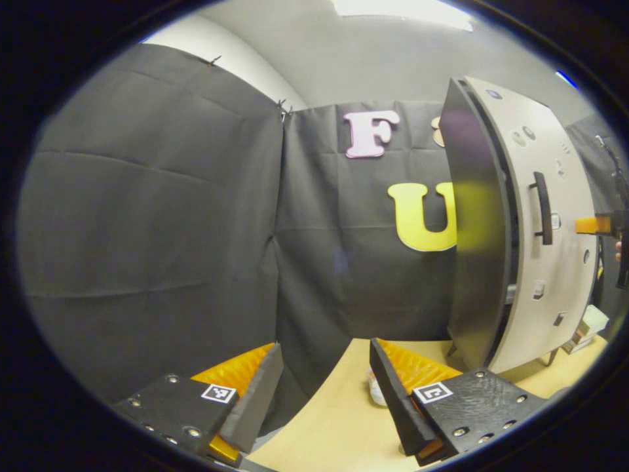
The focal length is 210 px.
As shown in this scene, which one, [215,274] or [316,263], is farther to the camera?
[316,263]

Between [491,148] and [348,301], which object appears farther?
[348,301]

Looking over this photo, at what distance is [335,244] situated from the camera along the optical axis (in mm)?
990

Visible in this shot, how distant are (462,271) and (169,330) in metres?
1.034

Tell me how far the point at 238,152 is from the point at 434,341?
1.404 metres

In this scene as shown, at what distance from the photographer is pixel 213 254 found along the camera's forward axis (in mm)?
753

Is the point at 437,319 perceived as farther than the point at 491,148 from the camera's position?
Yes

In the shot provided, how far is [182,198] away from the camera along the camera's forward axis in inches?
25.51

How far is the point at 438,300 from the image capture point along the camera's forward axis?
0.799 metres

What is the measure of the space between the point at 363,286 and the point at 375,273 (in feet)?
0.294

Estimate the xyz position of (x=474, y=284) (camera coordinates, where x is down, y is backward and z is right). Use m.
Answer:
(0.162, -0.471, 0.468)

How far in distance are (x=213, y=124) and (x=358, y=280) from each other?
107.5 cm

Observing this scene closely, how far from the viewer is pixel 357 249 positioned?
3.131ft

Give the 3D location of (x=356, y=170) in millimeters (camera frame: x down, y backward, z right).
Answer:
(-390, -1024, 213)

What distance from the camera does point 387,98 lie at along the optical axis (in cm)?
233.2

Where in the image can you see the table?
[327, 426]

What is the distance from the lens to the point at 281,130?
1227 mm

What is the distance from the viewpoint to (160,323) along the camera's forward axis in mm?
493
